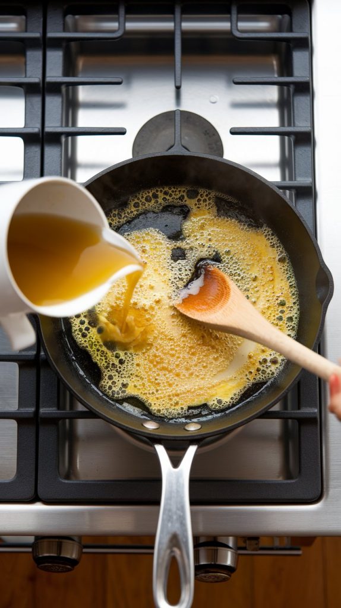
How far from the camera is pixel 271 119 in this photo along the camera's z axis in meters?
0.81

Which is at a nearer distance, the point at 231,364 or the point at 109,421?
the point at 109,421

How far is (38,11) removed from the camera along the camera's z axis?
768 mm

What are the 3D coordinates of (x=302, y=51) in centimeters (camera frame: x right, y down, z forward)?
(17, -32, 76)

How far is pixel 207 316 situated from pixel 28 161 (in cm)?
29

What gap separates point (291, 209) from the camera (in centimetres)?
68

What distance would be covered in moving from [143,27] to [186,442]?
0.55 meters

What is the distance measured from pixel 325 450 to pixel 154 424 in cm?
21

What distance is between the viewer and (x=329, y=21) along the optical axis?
0.77m

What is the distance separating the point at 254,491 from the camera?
70cm

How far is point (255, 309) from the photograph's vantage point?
672mm

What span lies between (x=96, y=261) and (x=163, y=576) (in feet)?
1.02

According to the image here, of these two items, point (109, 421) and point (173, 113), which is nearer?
point (109, 421)

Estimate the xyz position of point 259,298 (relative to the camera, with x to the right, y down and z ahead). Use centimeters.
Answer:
(11, -1, 75)

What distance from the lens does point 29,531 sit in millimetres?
702

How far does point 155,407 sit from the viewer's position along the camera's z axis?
0.72m

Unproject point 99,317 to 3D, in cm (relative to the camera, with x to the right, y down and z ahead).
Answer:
(-9, 2, 73)

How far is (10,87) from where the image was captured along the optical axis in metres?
0.81

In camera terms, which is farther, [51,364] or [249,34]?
[249,34]

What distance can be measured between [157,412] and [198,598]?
1.66ft

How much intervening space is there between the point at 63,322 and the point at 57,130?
9.3 inches
